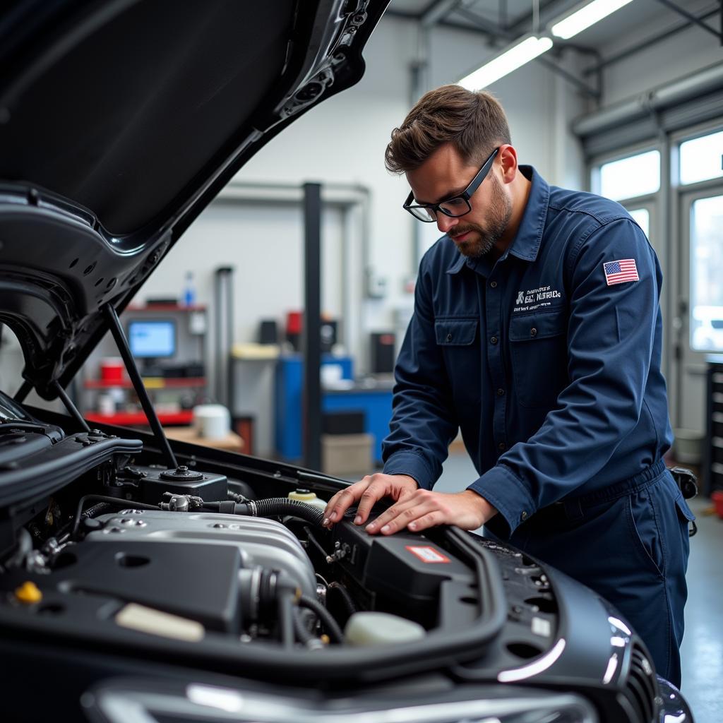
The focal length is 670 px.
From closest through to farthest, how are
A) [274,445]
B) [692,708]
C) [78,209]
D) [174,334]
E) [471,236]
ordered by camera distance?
[78,209] → [471,236] → [692,708] → [174,334] → [274,445]

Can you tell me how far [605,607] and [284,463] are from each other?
0.77 m

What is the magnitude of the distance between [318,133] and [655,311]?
19.5ft

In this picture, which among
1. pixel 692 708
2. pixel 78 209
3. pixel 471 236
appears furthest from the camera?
pixel 692 708

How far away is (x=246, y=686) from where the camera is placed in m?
0.61

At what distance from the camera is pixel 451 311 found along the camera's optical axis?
1.55m

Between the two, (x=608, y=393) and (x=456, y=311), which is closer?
(x=608, y=393)

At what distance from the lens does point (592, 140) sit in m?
7.25

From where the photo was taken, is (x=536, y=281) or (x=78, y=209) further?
(x=536, y=281)

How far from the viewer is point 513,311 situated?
4.62 feet

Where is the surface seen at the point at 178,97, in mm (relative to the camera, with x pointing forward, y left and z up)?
(1126, 306, 442)

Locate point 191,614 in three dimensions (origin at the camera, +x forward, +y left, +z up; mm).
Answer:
(743, 188, -280)

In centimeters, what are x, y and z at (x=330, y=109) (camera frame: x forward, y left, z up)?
(675, 31, 253)

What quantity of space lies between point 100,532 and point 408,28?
23.1 ft

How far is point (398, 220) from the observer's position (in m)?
7.03

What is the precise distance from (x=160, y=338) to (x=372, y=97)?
10.8 ft

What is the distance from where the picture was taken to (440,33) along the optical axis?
7.05 meters

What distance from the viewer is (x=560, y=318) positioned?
133cm

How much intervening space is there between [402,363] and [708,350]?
523 cm

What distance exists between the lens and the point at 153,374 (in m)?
5.71

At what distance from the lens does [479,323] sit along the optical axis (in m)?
1.49

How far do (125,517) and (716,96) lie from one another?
6068mm

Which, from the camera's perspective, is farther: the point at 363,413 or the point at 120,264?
the point at 363,413
